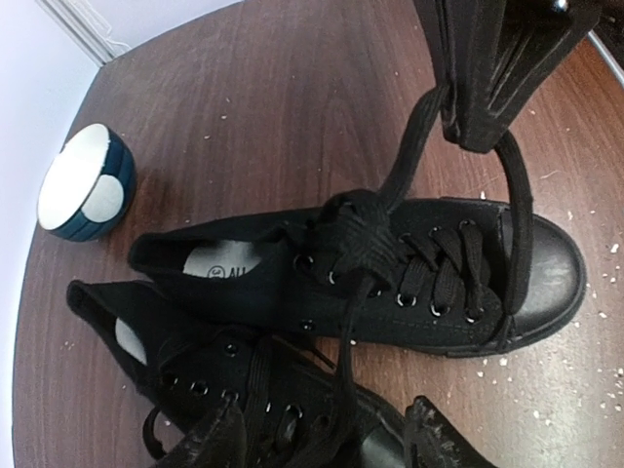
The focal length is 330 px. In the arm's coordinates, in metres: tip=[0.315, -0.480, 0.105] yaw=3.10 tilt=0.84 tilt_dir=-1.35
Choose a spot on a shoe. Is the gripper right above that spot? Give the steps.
Shoe: pixel (475, 277)
Going straight down, the gripper lands at: (355, 399)
Error right in the picture: about 0.057 m
Error up in the picture: about 0.051 m
Picture right, in the arm's axes = (cos(yaw), sin(yaw)) = (cos(3.10), sin(3.10)) = (-0.999, 0.042)
Picture up, in the arm's axes = (-sin(yaw), cos(yaw)) = (-0.042, -0.999)
Move = error right * picture right + error up * picture up = 0.057 * (-0.999, 0.042) + 0.051 * (-0.042, -0.999) = (-0.059, -0.049) m
Goal = tip + move = (0.315, -0.480) + (-0.059, -0.049) = (0.256, -0.529) m
Length of the move = sqrt((-0.059)^2 + (-0.049)^2) = 0.077 m
Lined up (within 0.02 m)? 0.077 >= 0.02, so no
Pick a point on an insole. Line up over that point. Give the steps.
Insole: pixel (226, 258)
Going straight down, the gripper lands at: (355, 399)
Error right in the picture: about -0.086 m
Error up in the picture: about 0.081 m
Picture right, in the arm's axes = (cos(yaw), sin(yaw)) = (cos(3.10), sin(3.10)) = (-0.999, 0.042)
Picture up, in the arm's axes = (-sin(yaw), cos(yaw)) = (-0.042, -0.999)
Move = error right * picture right + error up * picture up = -0.086 * (-0.999, 0.042) + 0.081 * (-0.042, -0.999) = (0.083, -0.085) m
Goal = tip + move = (0.315, -0.480) + (0.083, -0.085) = (0.398, -0.565) m
Length of the move = sqrt(0.083^2 + (-0.085)^2) = 0.119 m
Lined up to begin with (within 0.02 m)? 0.119 >= 0.02, so no
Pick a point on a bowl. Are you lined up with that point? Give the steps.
Bowl: pixel (90, 182)
Going straight down, the gripper lands at: (355, 399)
Error right in the picture: about -0.204 m
Error up in the picture: about 0.140 m
Picture right, in the arm's axes = (cos(yaw), sin(yaw)) = (cos(3.10), sin(3.10)) = (-0.999, 0.042)
Picture up, in the arm's axes = (-sin(yaw), cos(yaw)) = (-0.042, -0.999)
Move = error right * picture right + error up * picture up = -0.204 * (-0.999, 0.042) + 0.140 * (-0.042, -0.999) = (0.198, -0.148) m
Goal = tip + move = (0.315, -0.480) + (0.198, -0.148) = (0.513, -0.628) m
Length of the move = sqrt(0.198^2 + (-0.148)^2) = 0.247 m
Lined up (within 0.02 m)? 0.247 >= 0.02, so no
